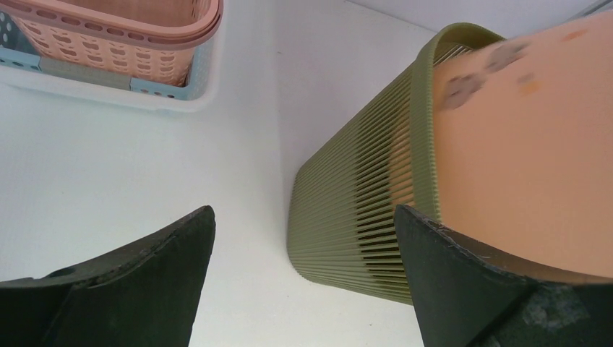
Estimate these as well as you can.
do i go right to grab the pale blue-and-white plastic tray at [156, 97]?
no
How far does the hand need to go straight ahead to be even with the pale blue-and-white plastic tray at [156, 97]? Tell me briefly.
Something like 193 millimetres.
